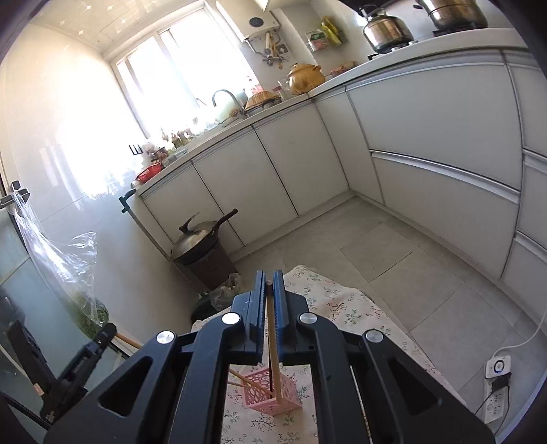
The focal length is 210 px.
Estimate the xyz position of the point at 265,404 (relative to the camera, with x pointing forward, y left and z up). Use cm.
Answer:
(26.5, 0.8, -30.6)

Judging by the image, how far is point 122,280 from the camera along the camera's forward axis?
0.695m

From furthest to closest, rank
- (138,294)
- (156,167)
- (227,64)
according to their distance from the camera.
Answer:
(227,64), (156,167), (138,294)

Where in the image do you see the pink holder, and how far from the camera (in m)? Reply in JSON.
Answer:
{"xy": [263, 396], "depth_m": 0.319}

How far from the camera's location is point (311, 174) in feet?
4.202

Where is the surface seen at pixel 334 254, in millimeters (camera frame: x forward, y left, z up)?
(1058, -335, -147)

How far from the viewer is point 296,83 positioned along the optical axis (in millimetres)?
1020

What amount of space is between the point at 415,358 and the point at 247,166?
46.25 inches

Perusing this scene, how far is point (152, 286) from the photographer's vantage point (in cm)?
87.6

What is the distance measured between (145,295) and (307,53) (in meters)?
1.874

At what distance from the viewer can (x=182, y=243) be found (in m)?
1.034

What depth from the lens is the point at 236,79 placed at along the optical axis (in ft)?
4.871

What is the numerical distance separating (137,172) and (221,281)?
94.3 centimetres

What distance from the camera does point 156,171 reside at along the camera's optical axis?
47.92 inches

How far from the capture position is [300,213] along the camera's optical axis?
1.382 metres

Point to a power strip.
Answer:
[496, 401]

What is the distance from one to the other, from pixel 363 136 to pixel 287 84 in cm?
83.5

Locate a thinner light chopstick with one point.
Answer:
(272, 345)

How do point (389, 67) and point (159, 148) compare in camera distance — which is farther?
point (159, 148)

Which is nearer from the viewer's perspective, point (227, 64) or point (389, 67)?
point (389, 67)
